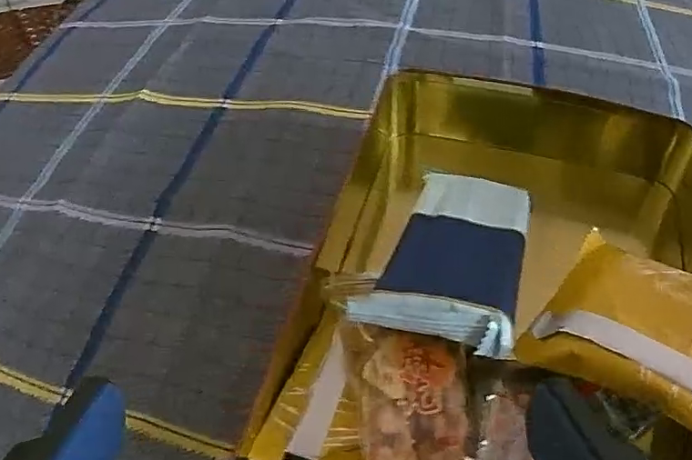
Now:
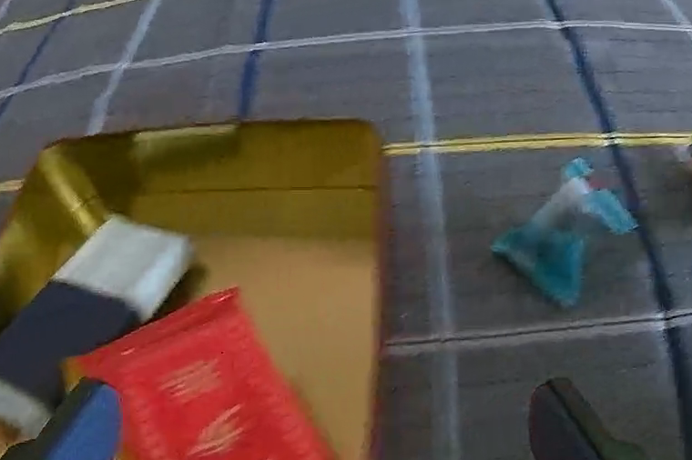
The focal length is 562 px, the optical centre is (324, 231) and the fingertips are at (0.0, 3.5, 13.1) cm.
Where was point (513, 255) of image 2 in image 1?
out of view
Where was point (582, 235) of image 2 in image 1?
out of view
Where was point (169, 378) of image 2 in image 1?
[644, 297]
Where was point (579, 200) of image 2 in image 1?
out of view
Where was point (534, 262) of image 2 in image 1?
out of view
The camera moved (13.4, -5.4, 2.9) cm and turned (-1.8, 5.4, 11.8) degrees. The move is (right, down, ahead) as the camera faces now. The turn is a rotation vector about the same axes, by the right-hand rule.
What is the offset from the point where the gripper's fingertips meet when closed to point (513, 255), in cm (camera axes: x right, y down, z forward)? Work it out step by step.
In image 1: out of view, so can't triangulate
Depth by eye ≈ 23.6 cm
Right of the camera ≈ 8.3 cm
Down from the camera ≈ 1.0 cm
Offset = (right, down, depth) - fingertips = (8.3, 1.0, 23.6) - (0.0, 3.5, 13.1) = (8.3, -2.5, 10.5) cm
If I closed now, would that point be between the fingertips? no
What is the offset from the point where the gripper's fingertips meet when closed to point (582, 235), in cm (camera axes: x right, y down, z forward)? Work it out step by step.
In image 1: out of view, so can't triangulate
Depth by eye ≈ 22.3 cm
Right of the camera ≈ 11.1 cm
Down from the camera ≈ 0.2 cm
Offset = (right, down, depth) - fingertips = (11.1, 0.2, 22.3) - (0.0, 3.5, 13.1) = (11.1, -3.3, 9.2) cm
If I closed now, would that point be between the fingertips? no
